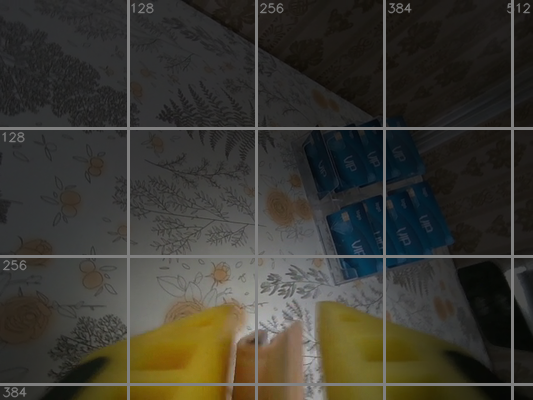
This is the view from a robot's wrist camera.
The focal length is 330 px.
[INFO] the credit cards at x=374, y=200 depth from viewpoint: 40.4 centimetres
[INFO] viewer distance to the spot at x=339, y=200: 41.5 centimetres
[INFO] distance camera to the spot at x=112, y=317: 22.0 centimetres
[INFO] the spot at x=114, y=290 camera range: 22.7 centimetres
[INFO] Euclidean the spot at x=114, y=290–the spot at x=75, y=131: 12.9 centimetres
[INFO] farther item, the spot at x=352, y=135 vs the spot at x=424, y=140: the spot at x=424, y=140
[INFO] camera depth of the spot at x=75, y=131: 25.4 centimetres
